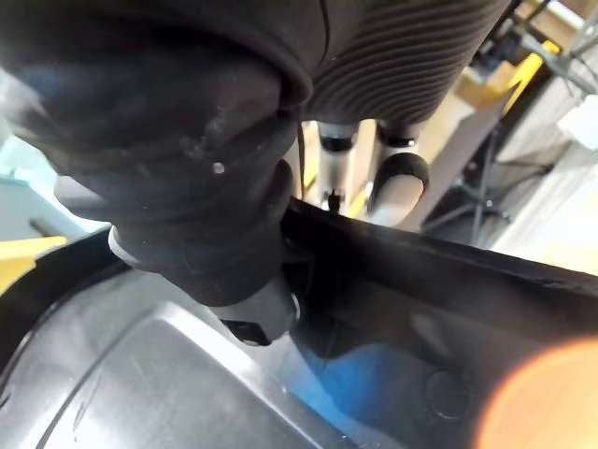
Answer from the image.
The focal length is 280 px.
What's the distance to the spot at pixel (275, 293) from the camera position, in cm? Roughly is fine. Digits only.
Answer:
10
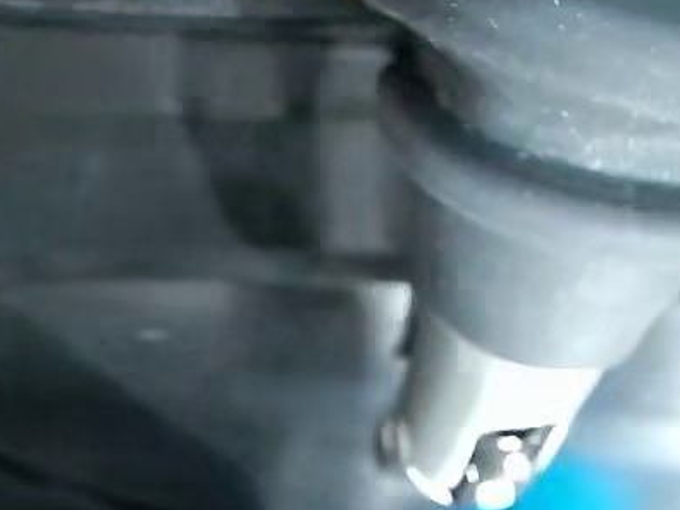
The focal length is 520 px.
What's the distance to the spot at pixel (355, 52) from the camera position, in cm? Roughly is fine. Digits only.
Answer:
10
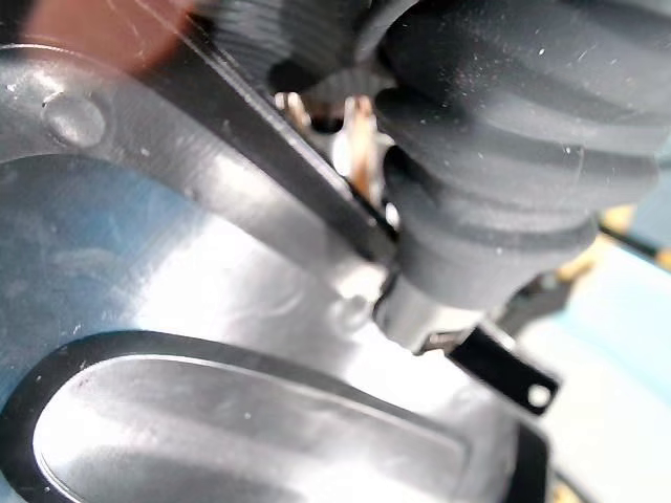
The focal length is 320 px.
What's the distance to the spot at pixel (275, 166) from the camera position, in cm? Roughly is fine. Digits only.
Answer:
9
